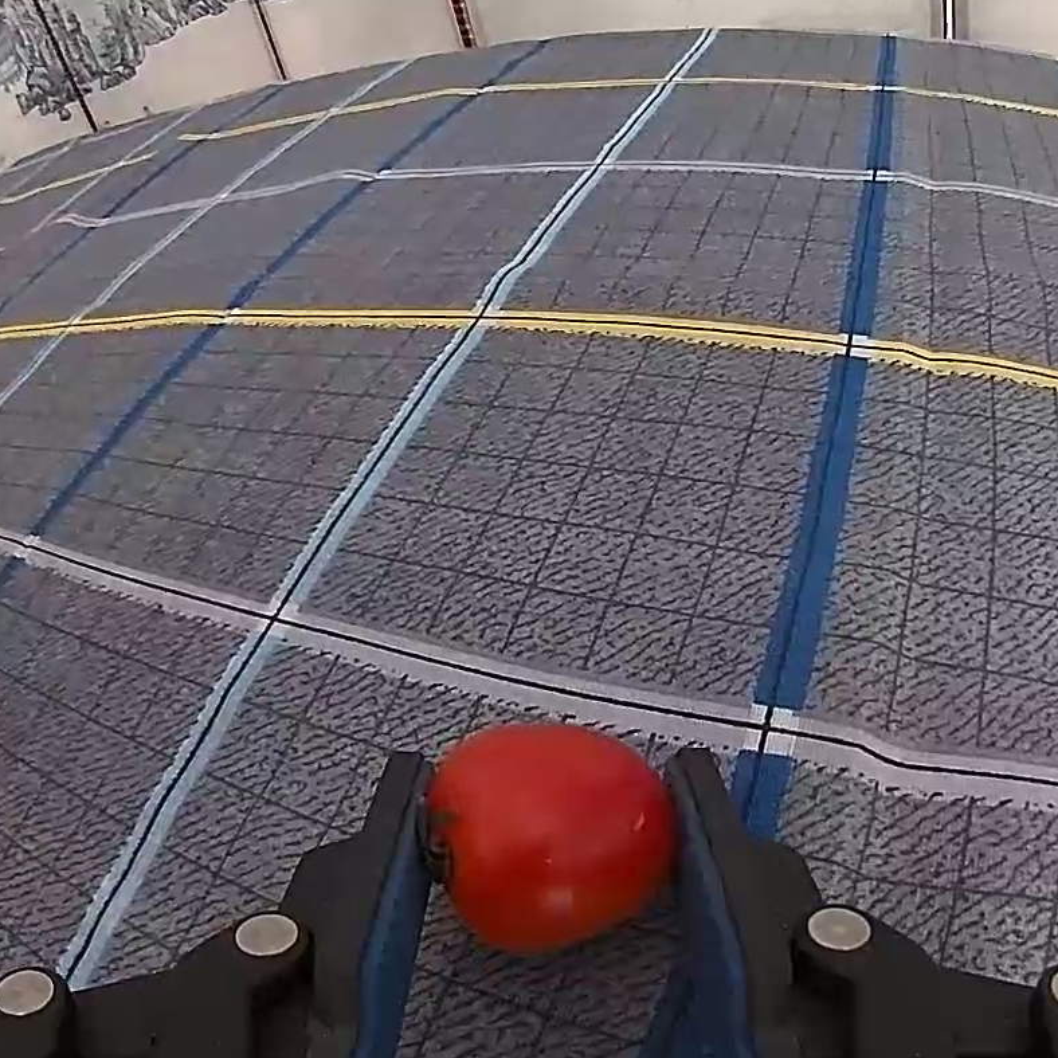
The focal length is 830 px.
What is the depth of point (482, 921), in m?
0.102
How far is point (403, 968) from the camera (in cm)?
8.4
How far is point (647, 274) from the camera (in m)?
0.231
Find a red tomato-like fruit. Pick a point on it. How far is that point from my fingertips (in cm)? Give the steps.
Where the fingertips would meet: pixel (554, 794), depth ≈ 12.9 cm
Red tomato-like fruit: pixel (549, 835), depth ≈ 10.0 cm
Forward = object depth - fingertip depth = 10.0 - 12.9 = -2.9 cm
Right of the fingertips ≈ -0.1 cm
Down from the fingertips ≈ -0.3 cm
Total distance = sqrt(forward^2 + right^2 + down^2) = sqrt((-2.9)^2 + (-0.1)^2 + (-0.3)^2) = 2.9 cm
